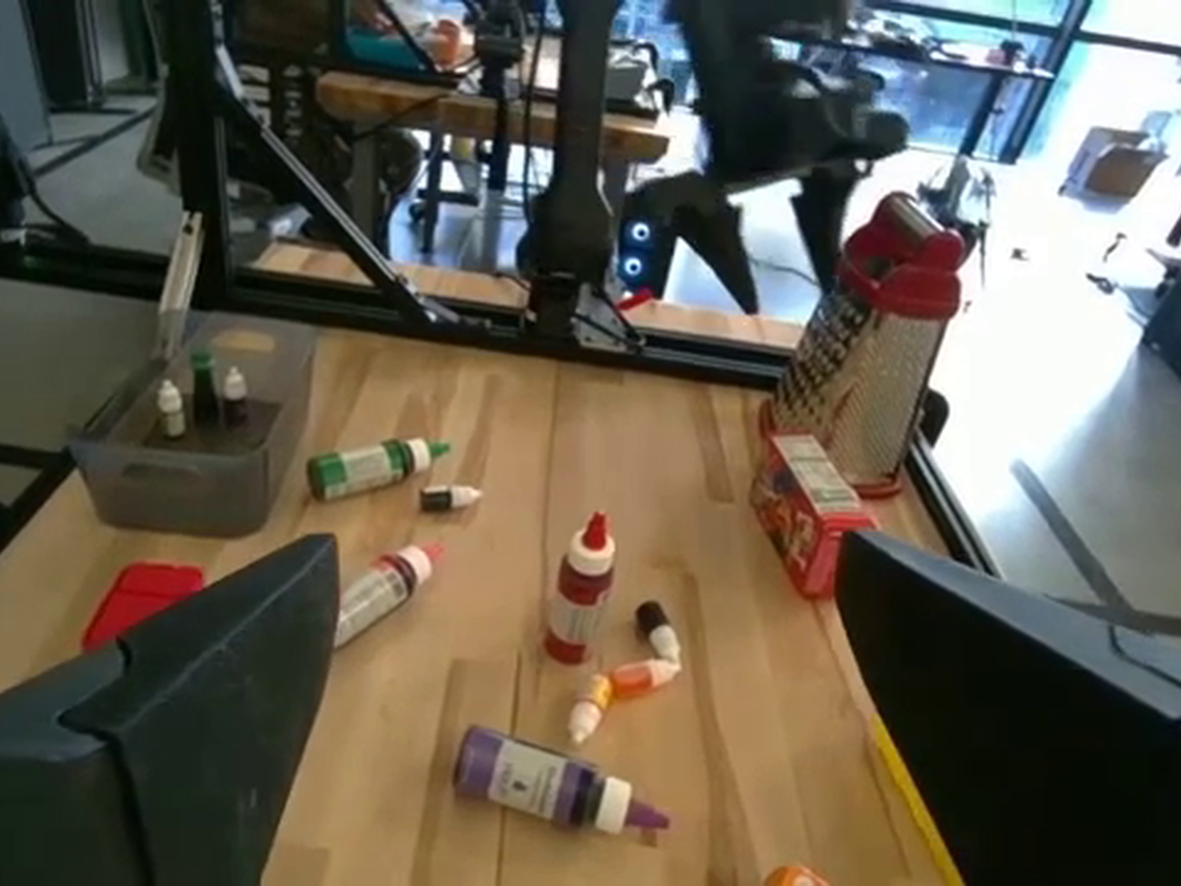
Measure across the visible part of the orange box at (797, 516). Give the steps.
Actual span ≈ 7.9 cm
Edges: (768, 536), (849, 484)
Apparent span = √((849 - 768)² + (536 - 484)²) = 96 px
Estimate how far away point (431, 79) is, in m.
1.72
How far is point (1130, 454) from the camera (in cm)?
250.9
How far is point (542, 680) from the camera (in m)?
0.52
